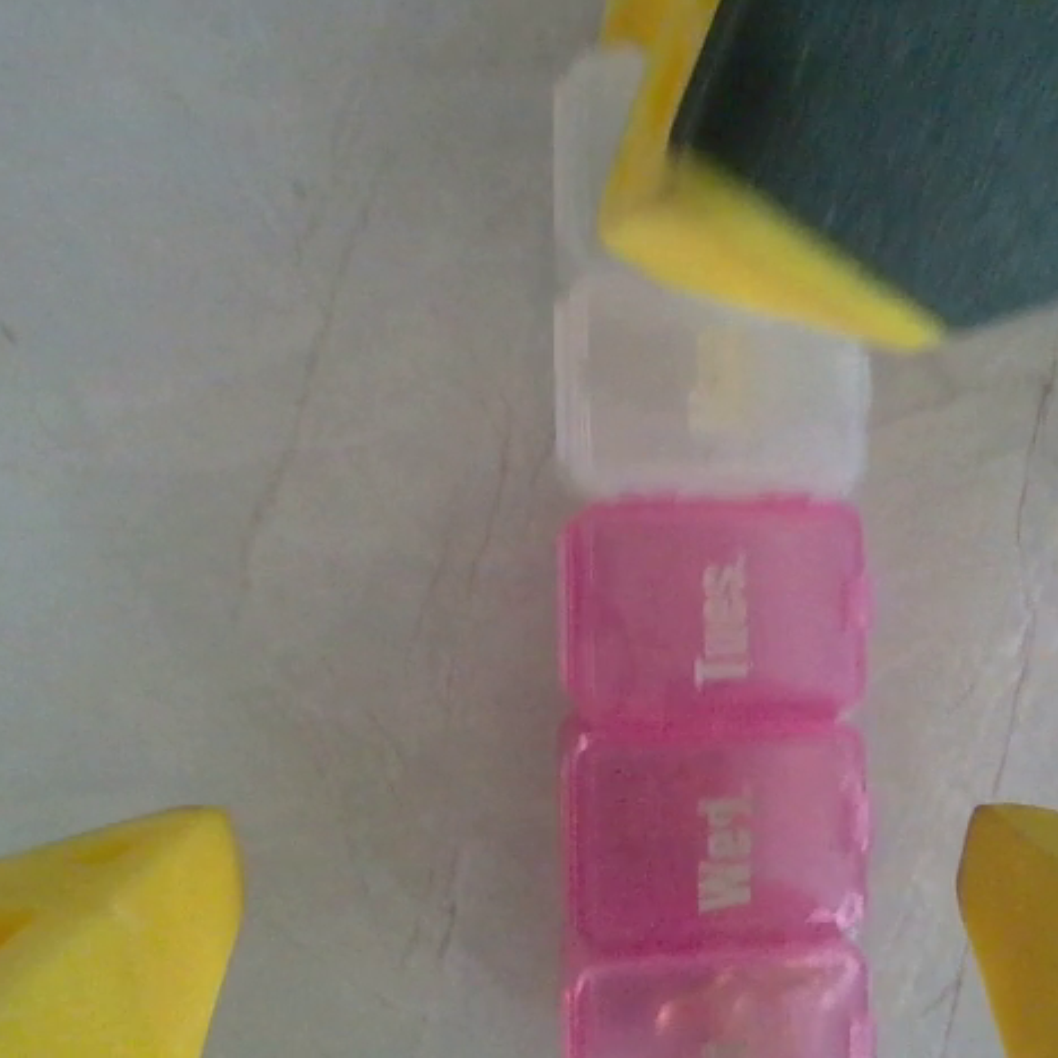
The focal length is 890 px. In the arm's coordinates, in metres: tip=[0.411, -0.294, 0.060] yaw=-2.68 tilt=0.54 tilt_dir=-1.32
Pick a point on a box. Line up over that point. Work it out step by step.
Box: pixel (715, 629)
Going straight down, the gripper lands at: (582, 812)
Error right in the picture ~ 0.017 m
Error up in the picture ~ 0.022 m
Picture right, in the arm's axes = (cos(yaw), sin(yaw)) = (cos(-2.68), sin(-2.68)) = (-0.895, -0.445)
Picture up, in the arm's axes = (-sin(yaw), cos(yaw)) = (0.445, -0.895)
Move = error right * picture right + error up * picture up = 0.017 * (-0.895, -0.445) + 0.022 * (0.445, -0.895) = (-0.005, -0.027) m
Goal = tip + move = (0.411, -0.294) + (-0.005, -0.027) = (0.406, -0.321) m
Length of the move = sqrt((-0.005)**2 + (-0.027)**2) = 0.027 m
Already lined up (within 0.02 m)? 0.027 >= 0.02, so no
